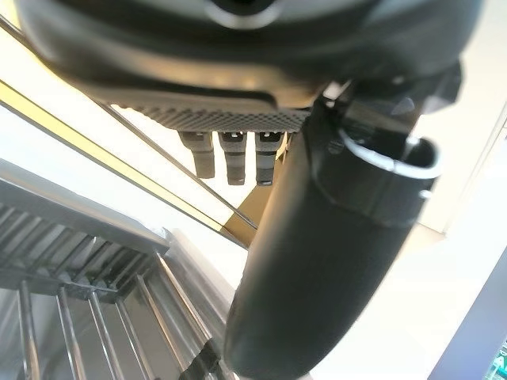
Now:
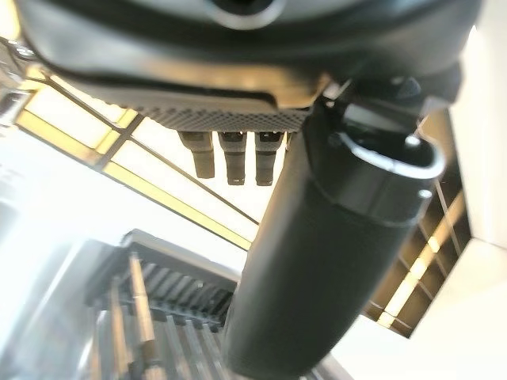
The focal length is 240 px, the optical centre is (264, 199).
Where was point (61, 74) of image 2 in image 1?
on the gripper
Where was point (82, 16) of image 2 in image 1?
on the gripper
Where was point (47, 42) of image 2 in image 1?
on the gripper
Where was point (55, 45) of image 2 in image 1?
on the gripper
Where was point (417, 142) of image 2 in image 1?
on the gripper
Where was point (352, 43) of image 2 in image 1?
on the gripper
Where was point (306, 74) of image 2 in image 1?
on the gripper
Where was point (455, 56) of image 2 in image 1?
on the gripper
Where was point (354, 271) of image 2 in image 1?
on the gripper
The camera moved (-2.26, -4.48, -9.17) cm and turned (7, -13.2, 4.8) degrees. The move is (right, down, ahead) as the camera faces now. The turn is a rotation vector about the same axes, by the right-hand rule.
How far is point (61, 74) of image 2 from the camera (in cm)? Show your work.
Match in image 1: it moves with the camera, so can't triangulate
Estimated depth ≈ 4.9 cm
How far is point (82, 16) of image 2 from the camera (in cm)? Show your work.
Match in image 1: it moves with the camera, so can't triangulate
Estimated depth ≈ 3.9 cm
